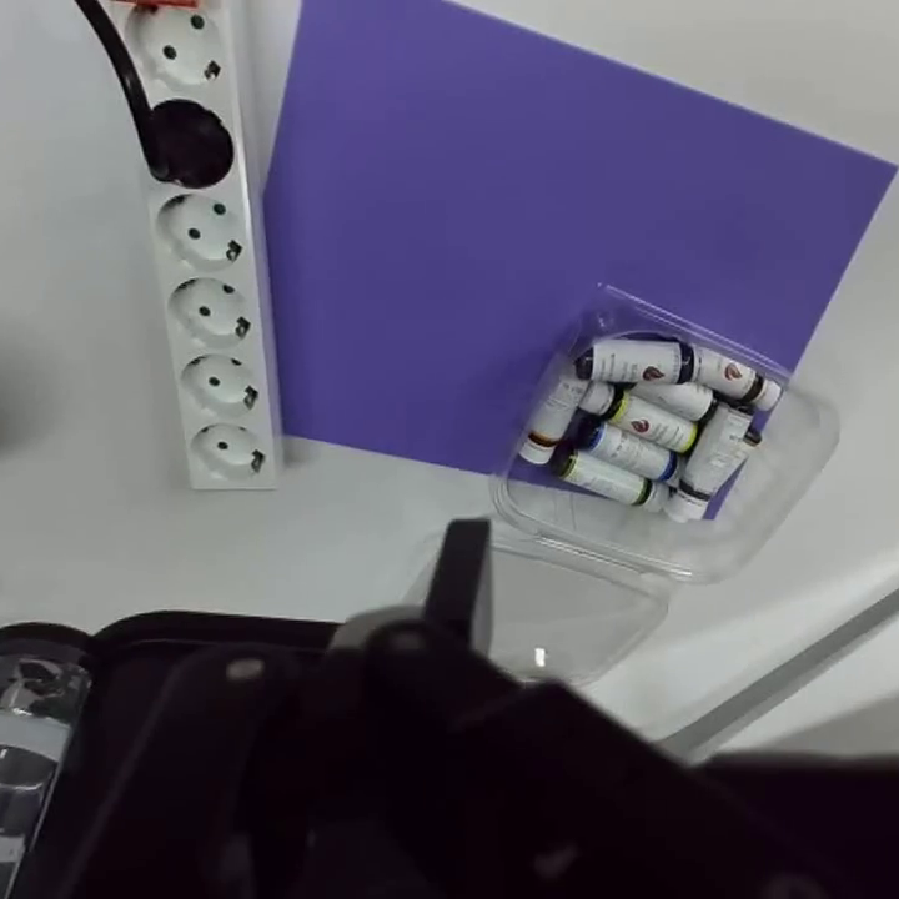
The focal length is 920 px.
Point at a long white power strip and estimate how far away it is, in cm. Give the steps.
Location: (185, 41)
Endpoints: (153, 251), (263, 232)
Size in the image = √((263 - 153)² + (251 - 232)²) = 112 px
Actual size ≈ 5.2 cm
Distance from the camera = focal length × actual size / size in the image = 920 × 5.2 / 112 = 42.7 cm
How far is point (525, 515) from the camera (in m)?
0.61
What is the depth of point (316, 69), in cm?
44.5
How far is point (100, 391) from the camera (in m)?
0.52
